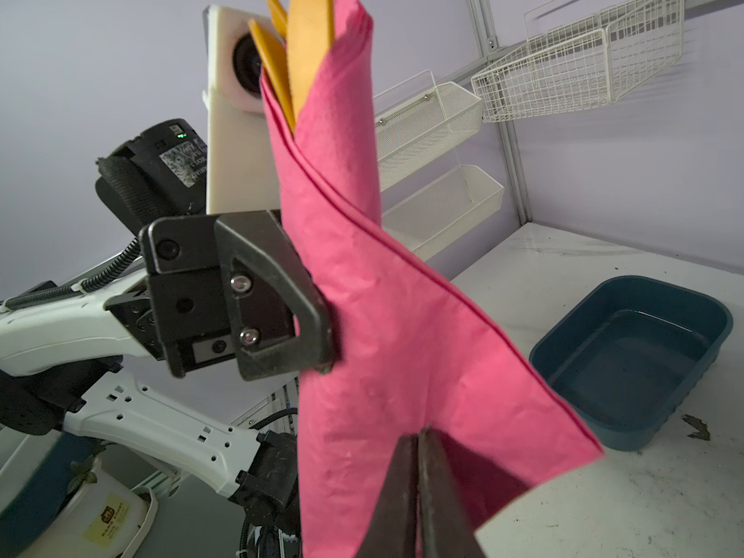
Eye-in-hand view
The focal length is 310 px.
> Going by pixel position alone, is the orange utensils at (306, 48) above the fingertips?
yes
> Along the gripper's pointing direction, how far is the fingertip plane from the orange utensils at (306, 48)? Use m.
about 0.029 m
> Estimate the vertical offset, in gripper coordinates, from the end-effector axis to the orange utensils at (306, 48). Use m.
up by 0.098 m
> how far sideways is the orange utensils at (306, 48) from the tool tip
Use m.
left by 0.025 m
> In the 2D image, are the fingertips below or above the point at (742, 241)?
below
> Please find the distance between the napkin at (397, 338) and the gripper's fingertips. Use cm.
about 3.6 cm
